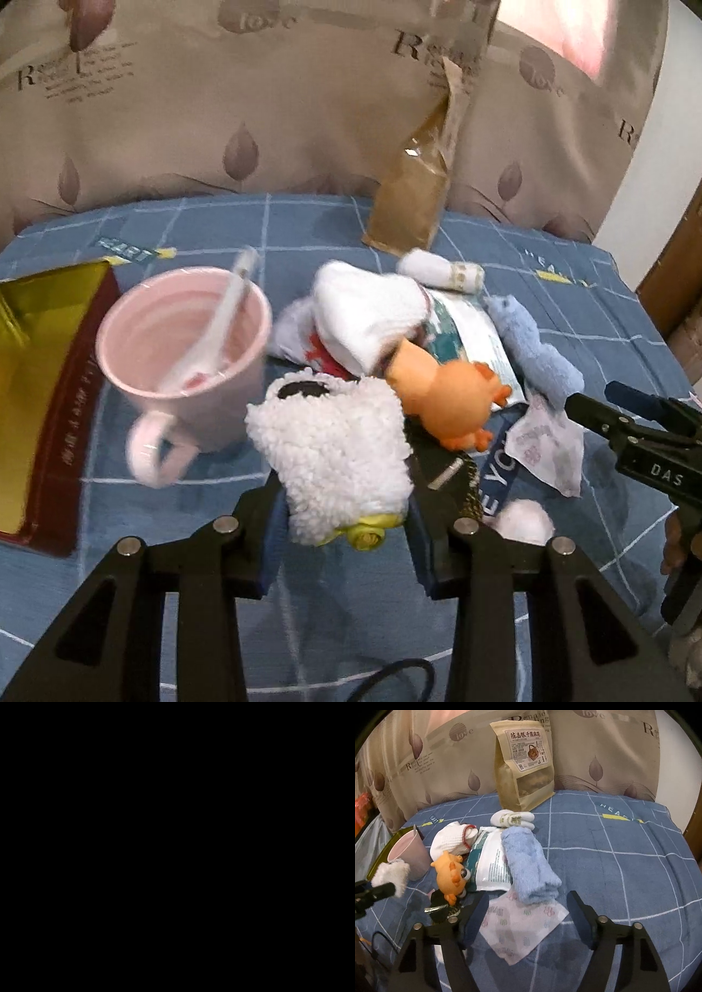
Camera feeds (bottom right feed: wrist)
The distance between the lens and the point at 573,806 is 32 cm.
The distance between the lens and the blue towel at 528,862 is 15 cm.
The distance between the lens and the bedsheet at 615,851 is 21 cm.
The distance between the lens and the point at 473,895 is 18 cm.
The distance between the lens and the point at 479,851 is 20 cm.
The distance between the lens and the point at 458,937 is 6 cm.
